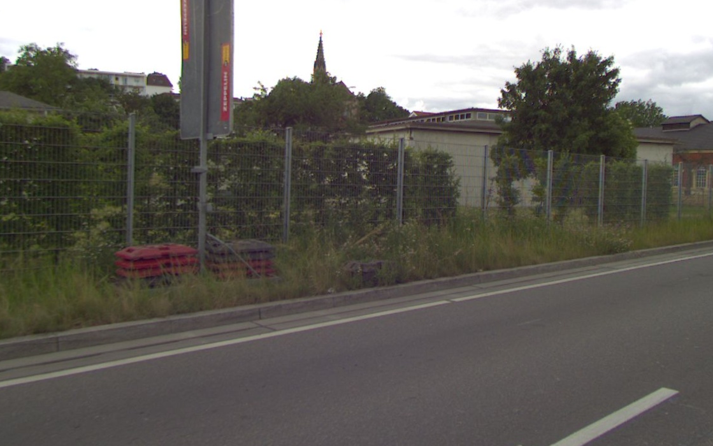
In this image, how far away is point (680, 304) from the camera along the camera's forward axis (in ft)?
27.4

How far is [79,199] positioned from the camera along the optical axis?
878cm

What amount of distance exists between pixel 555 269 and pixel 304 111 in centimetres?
1615

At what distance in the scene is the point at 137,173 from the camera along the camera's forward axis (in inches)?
359

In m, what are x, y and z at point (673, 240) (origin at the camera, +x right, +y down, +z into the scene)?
(7.63, 0.39, 15.60)

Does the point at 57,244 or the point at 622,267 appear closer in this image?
the point at 57,244

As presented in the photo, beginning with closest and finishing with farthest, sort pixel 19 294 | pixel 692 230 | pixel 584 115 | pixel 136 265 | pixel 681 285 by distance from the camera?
pixel 19 294 < pixel 136 265 < pixel 681 285 < pixel 692 230 < pixel 584 115

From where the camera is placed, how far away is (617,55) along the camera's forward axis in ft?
95.8

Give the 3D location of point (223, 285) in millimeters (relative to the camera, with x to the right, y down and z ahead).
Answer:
(-1557, 690, 7362)

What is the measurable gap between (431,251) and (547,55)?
2270cm

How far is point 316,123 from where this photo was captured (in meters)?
25.5

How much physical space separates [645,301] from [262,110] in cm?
1956

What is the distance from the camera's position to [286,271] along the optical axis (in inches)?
327

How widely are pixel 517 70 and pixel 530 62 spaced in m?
0.68

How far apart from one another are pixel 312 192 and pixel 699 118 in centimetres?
8194

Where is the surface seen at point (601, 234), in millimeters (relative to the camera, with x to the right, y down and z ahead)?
(5134, 209, 13538)

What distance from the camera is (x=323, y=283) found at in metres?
7.94

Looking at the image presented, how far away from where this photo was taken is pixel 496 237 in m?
11.2

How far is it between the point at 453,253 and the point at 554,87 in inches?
850

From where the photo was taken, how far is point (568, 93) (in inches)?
1131

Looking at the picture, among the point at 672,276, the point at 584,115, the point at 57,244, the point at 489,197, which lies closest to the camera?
the point at 57,244

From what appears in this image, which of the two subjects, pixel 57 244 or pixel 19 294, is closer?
pixel 19 294
